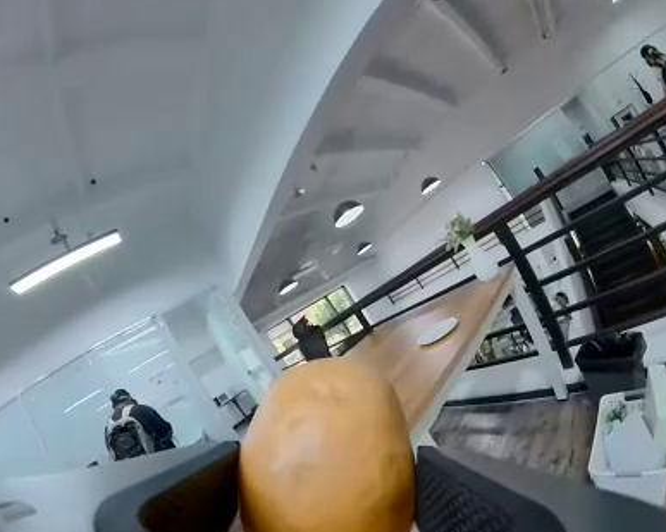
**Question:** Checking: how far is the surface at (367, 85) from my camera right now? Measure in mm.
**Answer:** 3349 mm.

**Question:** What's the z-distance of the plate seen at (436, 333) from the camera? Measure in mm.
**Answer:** 837 mm.

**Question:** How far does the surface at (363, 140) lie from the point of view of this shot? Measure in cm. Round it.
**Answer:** 450 cm.

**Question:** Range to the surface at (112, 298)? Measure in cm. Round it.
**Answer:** 290 cm.

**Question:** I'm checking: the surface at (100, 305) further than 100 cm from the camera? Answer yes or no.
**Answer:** Yes.

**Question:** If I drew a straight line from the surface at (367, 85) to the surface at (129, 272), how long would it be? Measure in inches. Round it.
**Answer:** 164 in.

